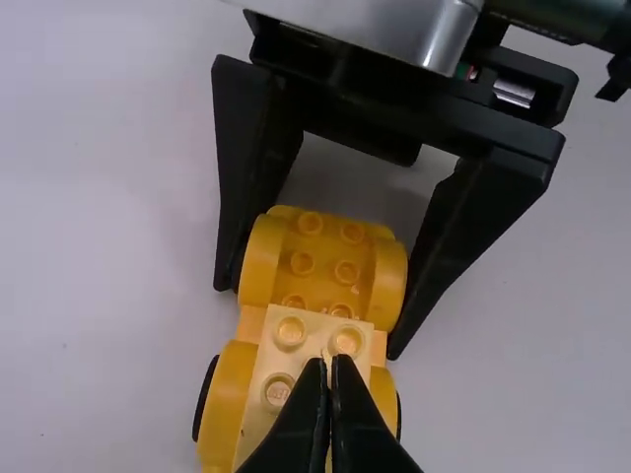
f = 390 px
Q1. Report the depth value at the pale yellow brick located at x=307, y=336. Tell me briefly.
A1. Estimated at 0.105 m.

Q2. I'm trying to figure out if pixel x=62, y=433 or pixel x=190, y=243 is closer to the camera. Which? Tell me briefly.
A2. Looks like pixel x=62, y=433.

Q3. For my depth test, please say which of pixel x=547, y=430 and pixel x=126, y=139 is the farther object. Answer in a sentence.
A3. That's pixel x=126, y=139.

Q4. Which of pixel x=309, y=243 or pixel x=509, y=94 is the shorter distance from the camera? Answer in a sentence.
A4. Pixel x=509, y=94 is nearer.

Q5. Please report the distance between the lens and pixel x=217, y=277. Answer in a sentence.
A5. The depth is 0.145 m.

